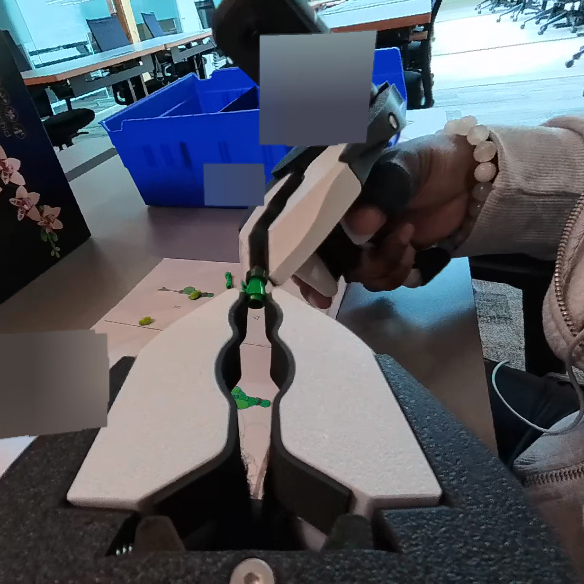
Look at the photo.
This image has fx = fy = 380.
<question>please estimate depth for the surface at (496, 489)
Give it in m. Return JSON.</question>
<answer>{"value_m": 0.066}</answer>
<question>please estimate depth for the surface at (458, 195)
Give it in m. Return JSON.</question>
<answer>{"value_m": 0.243}</answer>
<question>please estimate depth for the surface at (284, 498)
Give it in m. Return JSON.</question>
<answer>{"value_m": 0.072}</answer>
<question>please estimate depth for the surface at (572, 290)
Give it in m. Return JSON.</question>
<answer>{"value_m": 0.194}</answer>
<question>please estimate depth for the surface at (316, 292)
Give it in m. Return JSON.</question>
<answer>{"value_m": 0.200}</answer>
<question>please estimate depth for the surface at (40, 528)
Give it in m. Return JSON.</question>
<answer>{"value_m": 0.053}</answer>
